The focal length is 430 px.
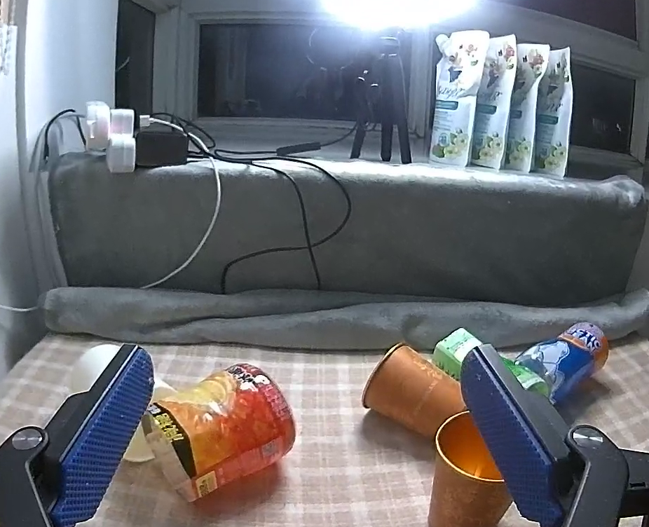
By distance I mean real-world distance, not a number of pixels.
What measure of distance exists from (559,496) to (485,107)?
0.672 metres

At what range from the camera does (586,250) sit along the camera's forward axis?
1.702 feet

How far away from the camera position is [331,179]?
1.553ft

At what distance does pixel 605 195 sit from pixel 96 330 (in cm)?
67.8

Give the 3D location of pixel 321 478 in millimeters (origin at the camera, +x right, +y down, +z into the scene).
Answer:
(-1, 172, 313)

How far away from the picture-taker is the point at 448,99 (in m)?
0.634

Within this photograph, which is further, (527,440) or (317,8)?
(317,8)

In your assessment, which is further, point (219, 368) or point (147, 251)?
point (147, 251)

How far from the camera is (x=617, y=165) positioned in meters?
1.247

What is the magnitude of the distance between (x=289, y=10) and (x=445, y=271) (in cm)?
91.3

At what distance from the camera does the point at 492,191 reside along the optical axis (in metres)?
0.487

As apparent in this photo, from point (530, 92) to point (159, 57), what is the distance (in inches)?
36.88

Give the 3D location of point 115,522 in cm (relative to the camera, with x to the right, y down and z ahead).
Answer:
(-14.5, 18.9, 24.2)

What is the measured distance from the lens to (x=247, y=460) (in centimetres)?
27.5

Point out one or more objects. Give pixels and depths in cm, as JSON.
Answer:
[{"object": "red-orange noodle cup", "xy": [225, 428], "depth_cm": 27.0}, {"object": "orange metal cup", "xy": [467, 484], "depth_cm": 22.2}]

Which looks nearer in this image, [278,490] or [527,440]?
[527,440]

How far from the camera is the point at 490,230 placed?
50.1 cm

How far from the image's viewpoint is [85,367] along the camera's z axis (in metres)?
0.319
